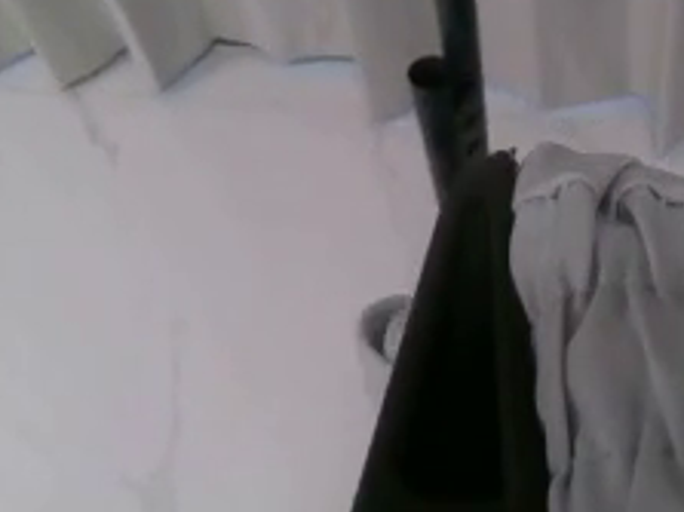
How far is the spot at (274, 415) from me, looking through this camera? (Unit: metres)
1.28
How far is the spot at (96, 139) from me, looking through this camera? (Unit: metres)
1.60
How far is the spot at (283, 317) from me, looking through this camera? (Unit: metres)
1.36
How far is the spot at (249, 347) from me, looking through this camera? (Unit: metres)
1.34
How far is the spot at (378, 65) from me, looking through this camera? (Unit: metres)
1.44
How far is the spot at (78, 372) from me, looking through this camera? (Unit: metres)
1.37
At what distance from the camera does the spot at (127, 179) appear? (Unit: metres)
1.54
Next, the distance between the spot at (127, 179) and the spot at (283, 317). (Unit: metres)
0.36
